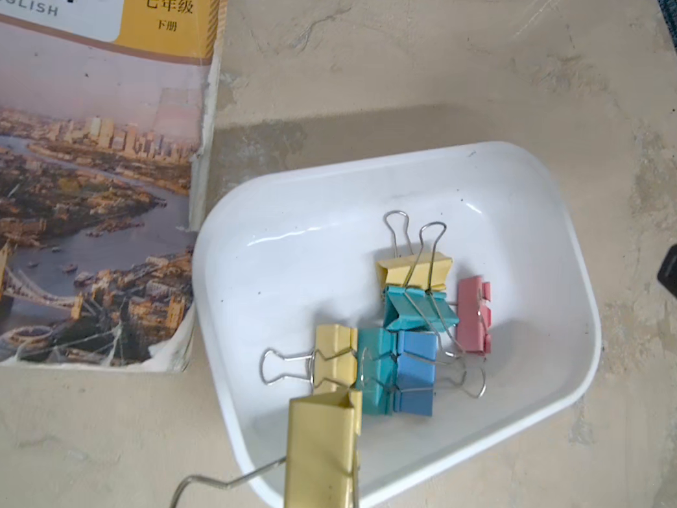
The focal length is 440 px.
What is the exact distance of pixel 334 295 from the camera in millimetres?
286

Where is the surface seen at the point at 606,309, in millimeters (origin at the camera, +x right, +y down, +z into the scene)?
(238, 47, 371)

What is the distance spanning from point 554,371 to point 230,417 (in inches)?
8.67

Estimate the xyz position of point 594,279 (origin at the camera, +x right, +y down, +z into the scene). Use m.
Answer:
(0.227, 0.022, 0.373)

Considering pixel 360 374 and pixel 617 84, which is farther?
pixel 617 84

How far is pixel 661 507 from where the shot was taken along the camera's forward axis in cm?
34.4

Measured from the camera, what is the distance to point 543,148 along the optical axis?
38.5 cm

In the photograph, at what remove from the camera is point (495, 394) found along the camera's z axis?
0.977 ft

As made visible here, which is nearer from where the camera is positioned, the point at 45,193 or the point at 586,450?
the point at 45,193

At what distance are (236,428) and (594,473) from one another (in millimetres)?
302

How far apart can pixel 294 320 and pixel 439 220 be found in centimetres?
13.2

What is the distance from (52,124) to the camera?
0.243m

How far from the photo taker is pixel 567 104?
0.409 metres

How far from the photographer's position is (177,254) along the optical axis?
0.811ft

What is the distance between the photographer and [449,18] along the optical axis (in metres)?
0.379

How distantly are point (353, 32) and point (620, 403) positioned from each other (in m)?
0.359

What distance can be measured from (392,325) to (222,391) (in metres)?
0.124

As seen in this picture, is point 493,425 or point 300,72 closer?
point 493,425

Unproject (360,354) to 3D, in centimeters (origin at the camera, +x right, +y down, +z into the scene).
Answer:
(1.5, 6.1, 27.7)

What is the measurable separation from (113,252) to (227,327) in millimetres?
70

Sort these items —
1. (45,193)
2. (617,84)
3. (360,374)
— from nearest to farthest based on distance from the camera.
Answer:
(45,193)
(360,374)
(617,84)

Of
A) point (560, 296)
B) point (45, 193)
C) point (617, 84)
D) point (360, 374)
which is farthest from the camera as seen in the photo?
point (617, 84)

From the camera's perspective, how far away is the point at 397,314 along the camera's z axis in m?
0.283
